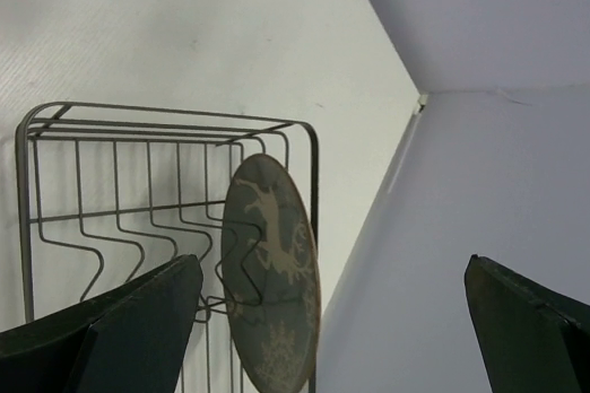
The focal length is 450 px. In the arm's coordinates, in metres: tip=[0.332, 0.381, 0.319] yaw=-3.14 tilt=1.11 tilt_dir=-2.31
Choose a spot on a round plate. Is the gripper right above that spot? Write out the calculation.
Round plate: pixel (272, 274)
Spot straight below the gripper: (8, 201)
Gap right in the image ≈ 0.140 m
Gap up in the image ≈ -0.066 m
Image right, in the arm's axes = (cos(yaw), sin(yaw)) = (cos(-3.14), sin(-3.14)) = (-1.000, -0.002)
Image up, in the arm's axes = (-sin(yaw), cos(yaw)) = (0.002, -1.000)
Move = gap right × image right + gap up × image up = 0.140 × (-1.000, -0.002) + (-0.066) × (0.002, -1.000) = (-0.140, 0.066) m
Goal = tip + move = (0.332, 0.381) + (-0.140, 0.066) = (0.192, 0.447) m
Distance to move = √((-0.140)² + 0.066²) = 0.155 m
Lined up (within 0.02 m)? 0.155 ≥ 0.02, so no
